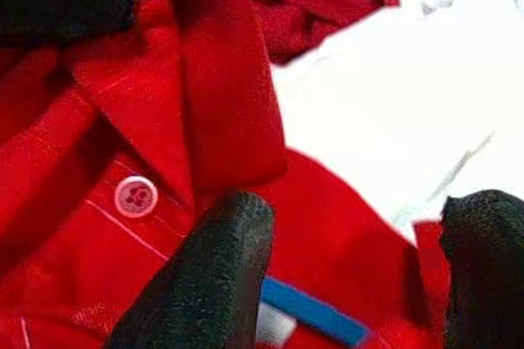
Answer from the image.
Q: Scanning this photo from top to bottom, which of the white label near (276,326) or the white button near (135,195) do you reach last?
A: the white label
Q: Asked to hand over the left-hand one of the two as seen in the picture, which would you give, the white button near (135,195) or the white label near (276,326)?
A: the white button
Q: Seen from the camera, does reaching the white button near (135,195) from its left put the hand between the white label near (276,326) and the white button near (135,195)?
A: no
